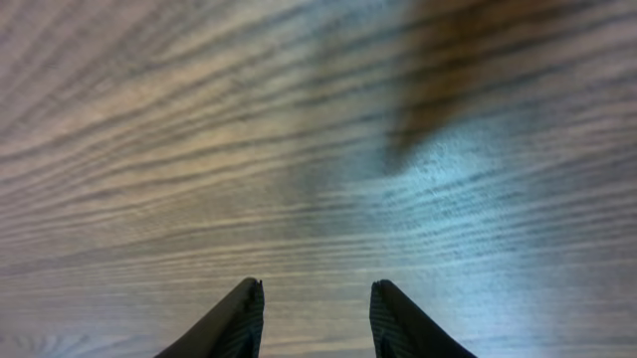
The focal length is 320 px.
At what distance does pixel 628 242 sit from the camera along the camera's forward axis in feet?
0.337

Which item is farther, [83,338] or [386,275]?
[83,338]

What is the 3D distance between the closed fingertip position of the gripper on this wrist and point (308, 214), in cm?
4.2

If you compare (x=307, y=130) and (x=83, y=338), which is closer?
(x=307, y=130)

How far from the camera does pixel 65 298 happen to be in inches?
10.00

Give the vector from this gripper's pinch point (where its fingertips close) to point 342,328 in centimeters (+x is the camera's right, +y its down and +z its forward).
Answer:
(1.5, 4.7, 8.0)

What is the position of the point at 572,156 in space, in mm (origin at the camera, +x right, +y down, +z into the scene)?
(74, -6, 92)

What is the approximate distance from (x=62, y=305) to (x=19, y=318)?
3.88 inches

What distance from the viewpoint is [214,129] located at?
0.391ft

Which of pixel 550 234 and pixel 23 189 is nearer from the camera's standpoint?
pixel 550 234

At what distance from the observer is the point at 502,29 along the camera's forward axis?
0.079 m

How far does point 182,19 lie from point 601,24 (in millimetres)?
110

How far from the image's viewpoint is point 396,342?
0.072m

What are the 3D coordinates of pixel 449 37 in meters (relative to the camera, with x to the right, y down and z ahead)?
(0.035, -0.036, 0.083)

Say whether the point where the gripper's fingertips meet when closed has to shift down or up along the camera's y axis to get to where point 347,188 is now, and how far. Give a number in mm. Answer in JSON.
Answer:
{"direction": "up", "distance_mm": 31}

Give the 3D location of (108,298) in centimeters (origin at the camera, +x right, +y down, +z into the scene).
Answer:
(-14.9, 8.8, 23.1)

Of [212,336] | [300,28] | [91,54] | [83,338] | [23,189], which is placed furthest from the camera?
[83,338]

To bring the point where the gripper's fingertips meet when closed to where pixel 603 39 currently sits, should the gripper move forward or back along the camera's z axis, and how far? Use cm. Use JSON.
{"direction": "back", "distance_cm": 2.0}

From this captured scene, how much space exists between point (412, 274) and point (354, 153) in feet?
0.206

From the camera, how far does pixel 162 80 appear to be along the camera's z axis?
112 millimetres

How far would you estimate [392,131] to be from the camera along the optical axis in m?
0.102

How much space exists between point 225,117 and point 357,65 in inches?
2.00

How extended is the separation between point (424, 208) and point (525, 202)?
0.031m

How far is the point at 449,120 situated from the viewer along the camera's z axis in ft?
0.312

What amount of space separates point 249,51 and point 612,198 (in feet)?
0.388

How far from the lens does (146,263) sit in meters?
0.188

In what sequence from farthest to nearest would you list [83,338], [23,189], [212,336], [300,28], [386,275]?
[83,338] > [23,189] > [386,275] > [300,28] > [212,336]
